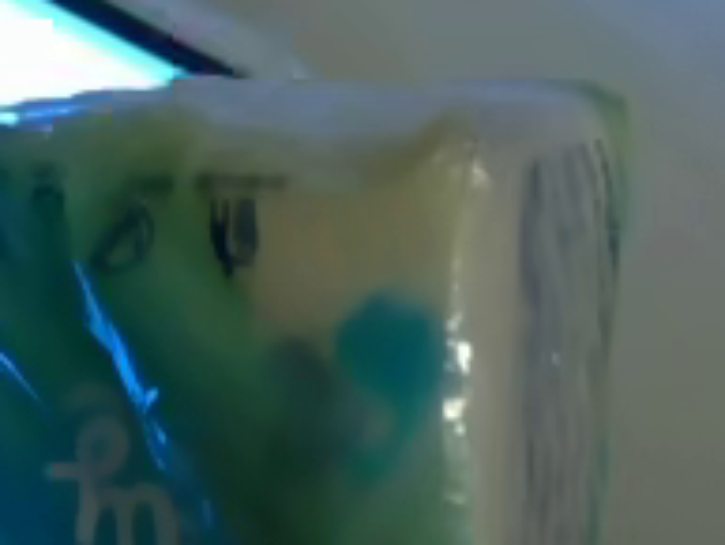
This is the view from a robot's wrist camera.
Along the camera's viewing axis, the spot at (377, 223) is 6.9 centimetres out.
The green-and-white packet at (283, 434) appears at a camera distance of 7.2 centimetres.
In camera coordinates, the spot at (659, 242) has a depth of 23.1 centimetres.
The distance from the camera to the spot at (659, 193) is 22.2 centimetres.
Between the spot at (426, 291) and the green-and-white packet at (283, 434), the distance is 1.2 centimetres.
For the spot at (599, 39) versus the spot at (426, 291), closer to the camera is the spot at (426, 291).
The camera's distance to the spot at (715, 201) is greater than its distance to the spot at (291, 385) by 14.9 centimetres.
